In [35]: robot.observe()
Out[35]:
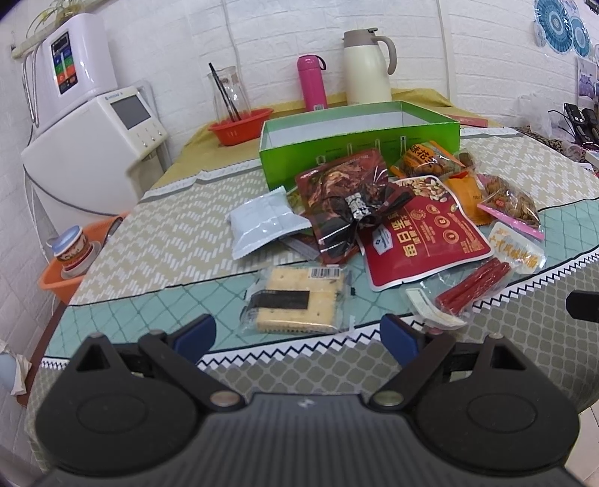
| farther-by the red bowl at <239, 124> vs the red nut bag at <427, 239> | 40 cm |
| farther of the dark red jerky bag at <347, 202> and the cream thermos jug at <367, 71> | The cream thermos jug |
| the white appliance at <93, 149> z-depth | 53 cm |
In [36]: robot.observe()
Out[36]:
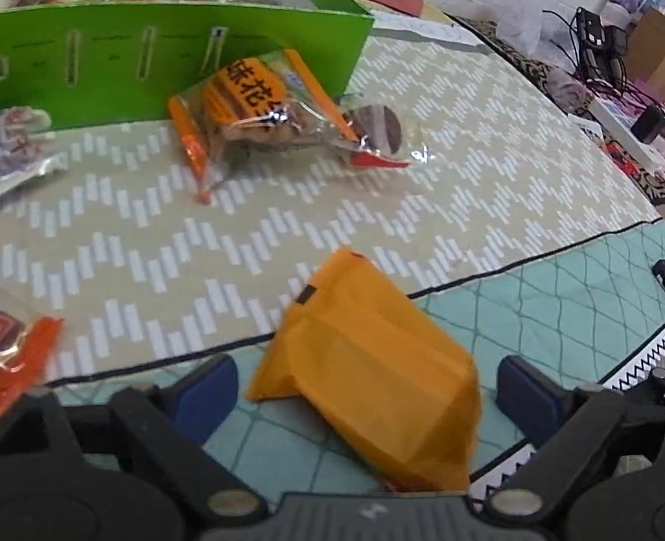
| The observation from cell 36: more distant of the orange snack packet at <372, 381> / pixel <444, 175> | Pixel <444, 175> |
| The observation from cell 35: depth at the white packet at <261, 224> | 26 cm |
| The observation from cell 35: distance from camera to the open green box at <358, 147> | 33 cm |
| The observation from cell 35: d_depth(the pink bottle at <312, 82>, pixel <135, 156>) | 9 cm |
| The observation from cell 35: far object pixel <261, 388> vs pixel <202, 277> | Pixel <202, 277> |
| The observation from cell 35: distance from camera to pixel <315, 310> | 19 cm |
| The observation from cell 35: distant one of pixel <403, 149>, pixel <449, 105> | Pixel <449, 105> |
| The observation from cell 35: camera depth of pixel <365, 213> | 23 cm |
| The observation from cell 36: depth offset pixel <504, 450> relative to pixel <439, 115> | -17 cm |
